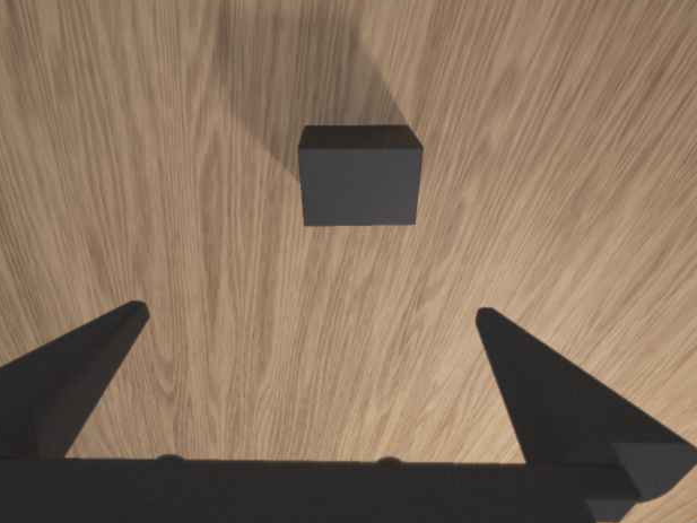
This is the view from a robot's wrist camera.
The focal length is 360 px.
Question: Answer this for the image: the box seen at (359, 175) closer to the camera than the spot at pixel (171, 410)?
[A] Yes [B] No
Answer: [A] Yes

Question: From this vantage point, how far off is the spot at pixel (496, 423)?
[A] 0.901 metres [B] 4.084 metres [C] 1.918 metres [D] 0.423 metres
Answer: [D] 0.423 metres

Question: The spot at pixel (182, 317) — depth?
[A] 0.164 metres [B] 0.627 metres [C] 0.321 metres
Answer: [C] 0.321 metres

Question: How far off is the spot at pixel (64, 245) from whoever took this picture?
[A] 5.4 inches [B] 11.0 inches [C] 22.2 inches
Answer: [B] 11.0 inches

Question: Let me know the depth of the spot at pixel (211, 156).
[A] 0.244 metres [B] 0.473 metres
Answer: [A] 0.244 metres

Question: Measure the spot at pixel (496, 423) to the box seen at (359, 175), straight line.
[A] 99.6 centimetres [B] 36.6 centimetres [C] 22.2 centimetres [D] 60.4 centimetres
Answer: [B] 36.6 centimetres

